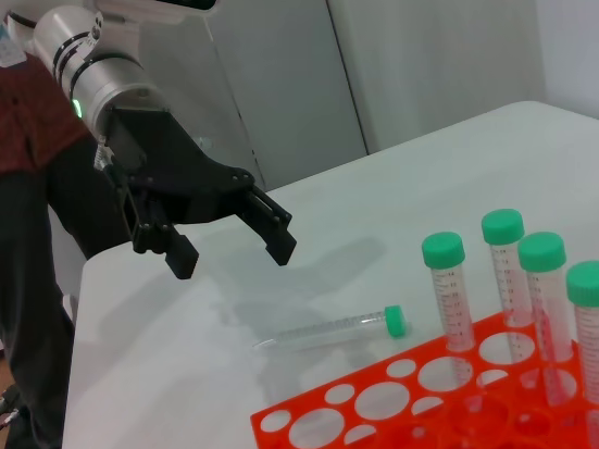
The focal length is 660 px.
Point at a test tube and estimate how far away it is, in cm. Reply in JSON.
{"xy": [541, 250], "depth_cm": 30.2}
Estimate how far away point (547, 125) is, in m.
0.782
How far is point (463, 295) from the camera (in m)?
0.342
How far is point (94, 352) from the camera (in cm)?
55.7
